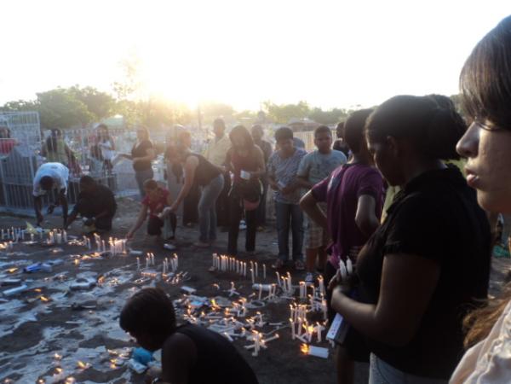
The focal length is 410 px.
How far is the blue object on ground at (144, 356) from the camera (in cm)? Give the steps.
Endpoints: (132, 351), (152, 361)
Physical size ≈ 22.2 cm
Size in the image = √((152 − 132)² + (361 − 351)²) = 22 px
Distance = focal length × physical size ÷ size in the image = 410 × 22.2 ÷ 22 = 413.7 cm
